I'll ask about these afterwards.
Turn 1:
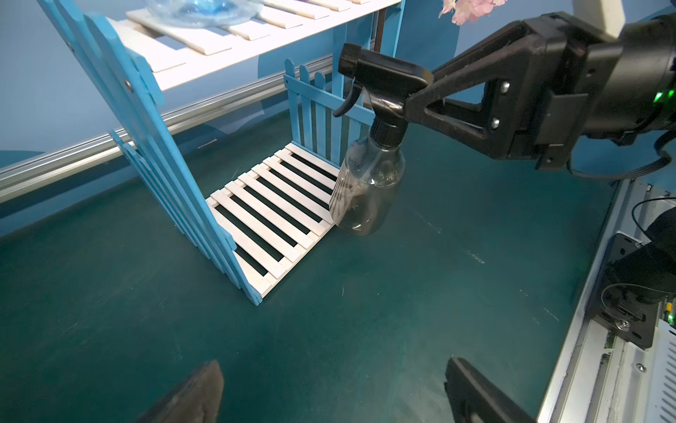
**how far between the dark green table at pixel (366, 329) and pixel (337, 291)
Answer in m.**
0.060 m

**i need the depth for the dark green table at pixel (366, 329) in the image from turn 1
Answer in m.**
0.308 m

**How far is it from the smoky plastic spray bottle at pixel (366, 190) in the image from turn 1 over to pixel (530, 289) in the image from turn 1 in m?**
0.307 m

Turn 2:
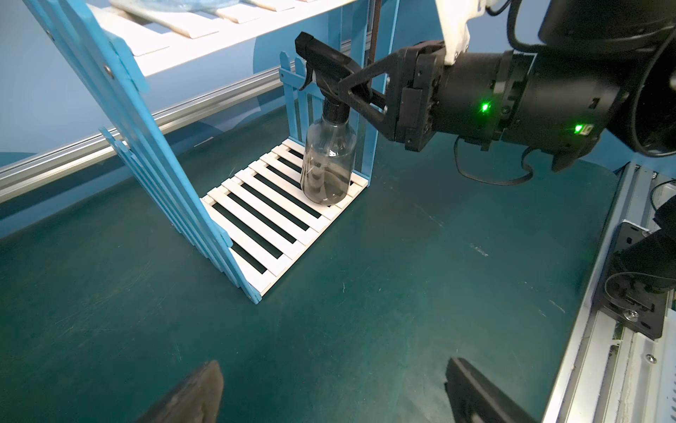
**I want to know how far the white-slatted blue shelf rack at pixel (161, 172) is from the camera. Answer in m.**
0.173 m

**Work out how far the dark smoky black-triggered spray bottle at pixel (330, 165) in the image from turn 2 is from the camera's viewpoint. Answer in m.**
0.331 m

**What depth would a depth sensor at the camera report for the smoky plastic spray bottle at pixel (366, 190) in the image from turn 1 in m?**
0.235 m

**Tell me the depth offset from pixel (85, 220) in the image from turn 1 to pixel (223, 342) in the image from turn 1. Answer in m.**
-0.091 m

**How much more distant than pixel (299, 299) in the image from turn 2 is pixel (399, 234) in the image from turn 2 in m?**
0.062 m

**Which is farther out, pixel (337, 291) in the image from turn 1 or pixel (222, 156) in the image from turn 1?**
pixel (222, 156) in the image from turn 1

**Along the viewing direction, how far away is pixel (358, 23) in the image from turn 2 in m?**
0.285 m

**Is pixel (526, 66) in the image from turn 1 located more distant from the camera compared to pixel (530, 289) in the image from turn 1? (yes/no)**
no

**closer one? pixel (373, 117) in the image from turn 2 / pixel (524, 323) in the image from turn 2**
pixel (373, 117) in the image from turn 2

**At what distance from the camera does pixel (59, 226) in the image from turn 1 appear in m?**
0.377 m

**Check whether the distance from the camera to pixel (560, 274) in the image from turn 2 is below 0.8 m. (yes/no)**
yes

